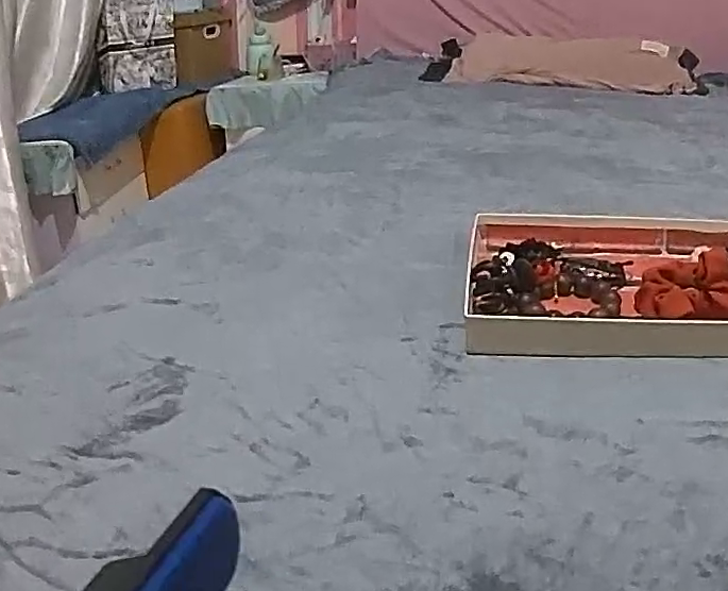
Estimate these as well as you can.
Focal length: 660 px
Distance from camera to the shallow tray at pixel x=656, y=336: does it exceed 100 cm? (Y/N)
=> N
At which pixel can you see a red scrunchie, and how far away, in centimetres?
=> x=688, y=288, 51.8 cm
